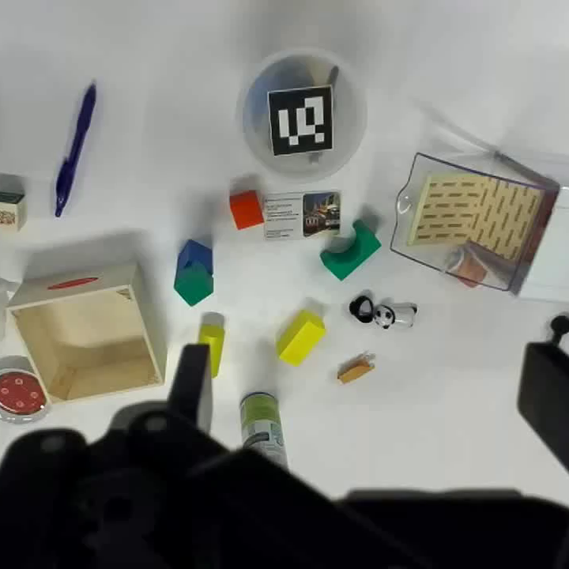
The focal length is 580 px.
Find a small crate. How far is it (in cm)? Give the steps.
Position in the image: (84, 313)
Edges: (77, 273), (99, 394)
Size in the image = sqrt((99 - 77)^2 + (394 - 273)^2) = 123 px
Physical size: about 14.1 cm
Depth = focal length * physical size / size in the image = 580 * 14.1 / 123 = 66.5 cm
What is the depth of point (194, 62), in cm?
56.3
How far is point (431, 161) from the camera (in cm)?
60.1
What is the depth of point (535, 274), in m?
0.542
